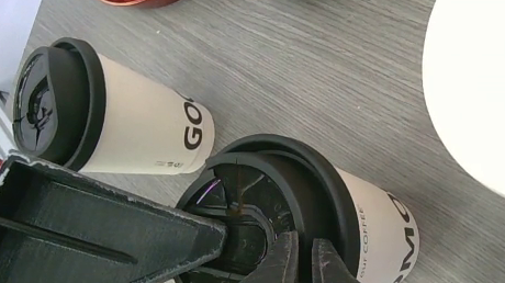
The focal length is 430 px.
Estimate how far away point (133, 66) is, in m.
0.428
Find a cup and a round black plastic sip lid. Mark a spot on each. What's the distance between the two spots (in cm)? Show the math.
Cup: pixel (89, 115), depth ≈ 25.6 cm
Round black plastic sip lid: pixel (60, 93), depth ≈ 25.1 cm
Offset in the image plane ≈ 1.9 cm
Depth offset = 25.6 - 25.1 = 0.5 cm
Total distance = sqrt(offset in the image plane^2 + depth offset^2) = sqrt(1.9^2 + 0.5^2) = 2.0 cm
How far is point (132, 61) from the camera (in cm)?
43.0
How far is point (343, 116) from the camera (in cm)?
28.6
